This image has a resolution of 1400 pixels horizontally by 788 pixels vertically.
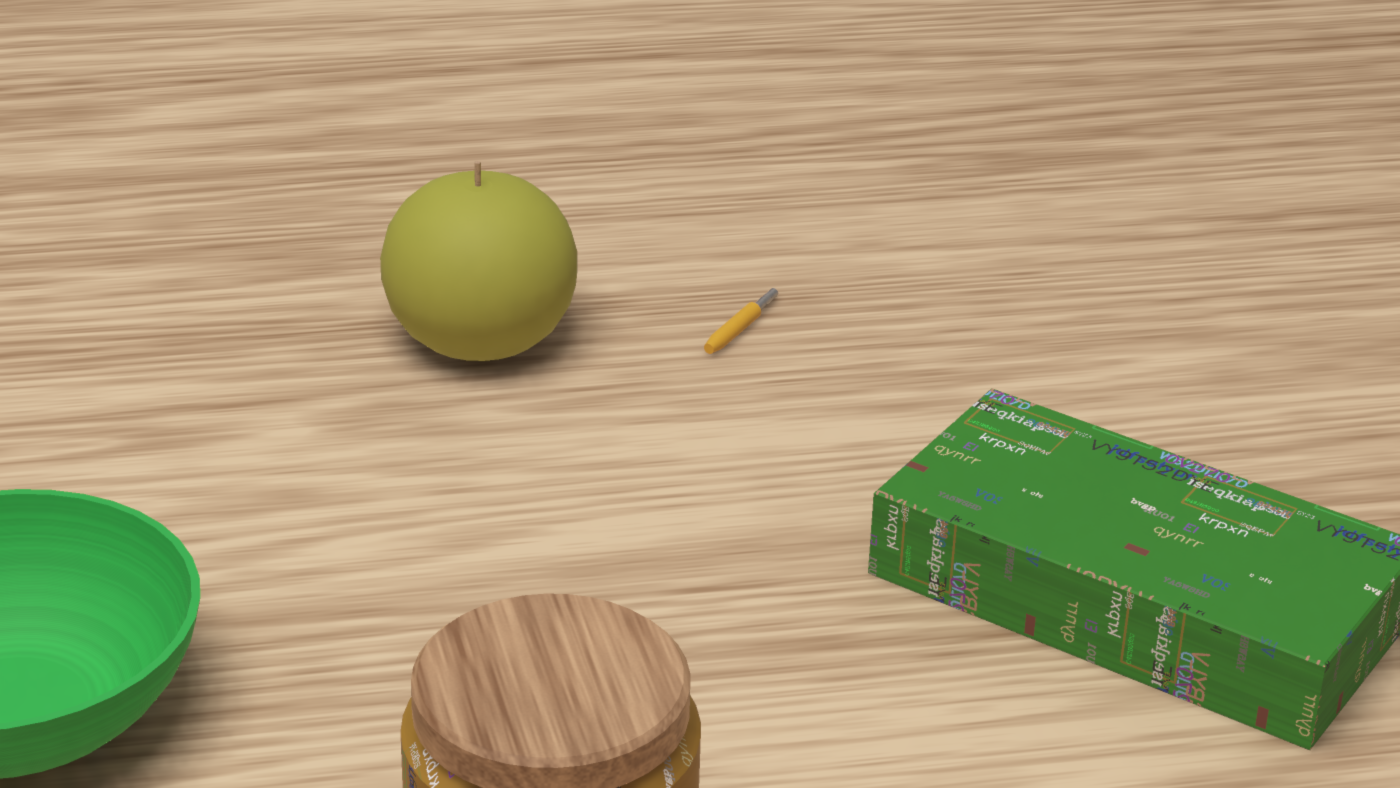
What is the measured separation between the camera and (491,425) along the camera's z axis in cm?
111.8

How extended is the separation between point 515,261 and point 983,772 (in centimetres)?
29.6

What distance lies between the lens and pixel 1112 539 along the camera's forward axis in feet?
3.278

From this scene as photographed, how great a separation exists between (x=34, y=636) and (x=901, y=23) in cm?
62.6

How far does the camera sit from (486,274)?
1.112 m

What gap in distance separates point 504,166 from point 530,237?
18.7 centimetres

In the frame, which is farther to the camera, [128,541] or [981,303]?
[981,303]

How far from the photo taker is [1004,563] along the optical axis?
39.40 inches

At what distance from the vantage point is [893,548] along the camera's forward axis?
102.7cm

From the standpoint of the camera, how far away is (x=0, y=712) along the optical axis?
3.130 ft

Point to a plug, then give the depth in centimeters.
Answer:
(738,323), 117.7 centimeters

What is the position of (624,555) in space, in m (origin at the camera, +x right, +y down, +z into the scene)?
(-0.028, 0.059, 1.047)

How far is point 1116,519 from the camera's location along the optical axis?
1.010 m

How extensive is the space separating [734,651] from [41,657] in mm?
239

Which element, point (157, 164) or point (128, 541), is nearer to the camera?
point (128, 541)

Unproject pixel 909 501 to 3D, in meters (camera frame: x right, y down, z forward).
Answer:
(0.075, 0.038, 1.016)

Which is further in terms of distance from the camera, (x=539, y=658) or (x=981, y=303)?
(x=981, y=303)

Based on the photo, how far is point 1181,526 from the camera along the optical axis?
100.7 cm
